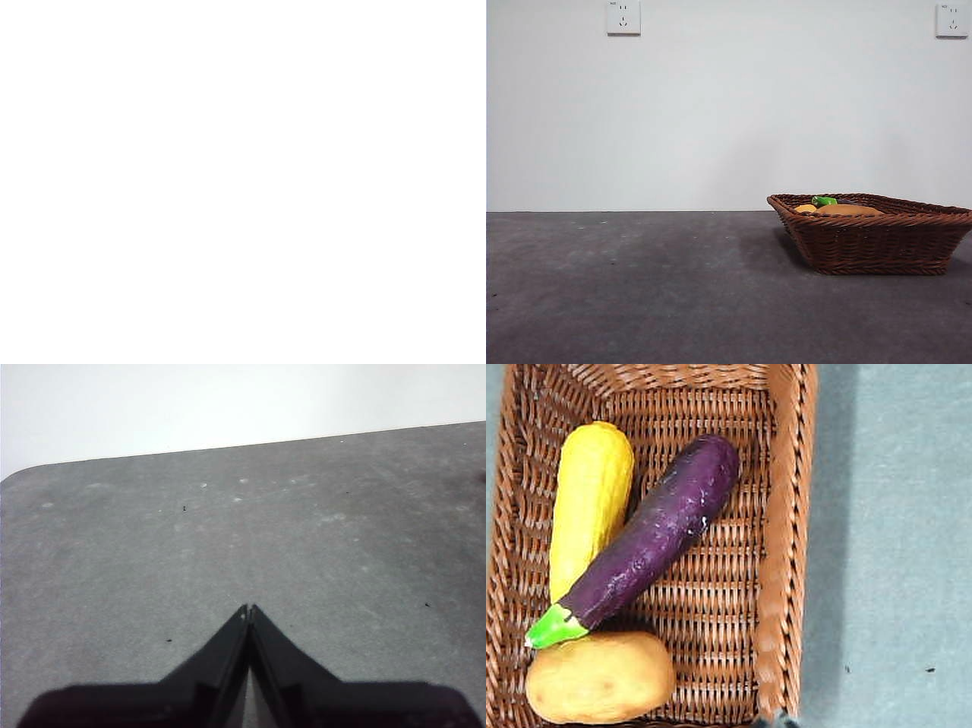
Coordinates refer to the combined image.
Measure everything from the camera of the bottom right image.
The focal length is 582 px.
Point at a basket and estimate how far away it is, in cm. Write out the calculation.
Location: (783, 504)
Opposite edges: (492, 538), (805, 557)
Size in pixels = sqrt((805 - 492)^2 + (557 - 538)^2) = 314 px
True size: about 18.8 cm
Distance from the camera = focal length * true size / size in pixels = 582 * 18.8 / 314 = 34.8 cm
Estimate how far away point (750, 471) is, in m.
0.386
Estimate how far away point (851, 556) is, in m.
0.386
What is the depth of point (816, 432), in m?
0.393
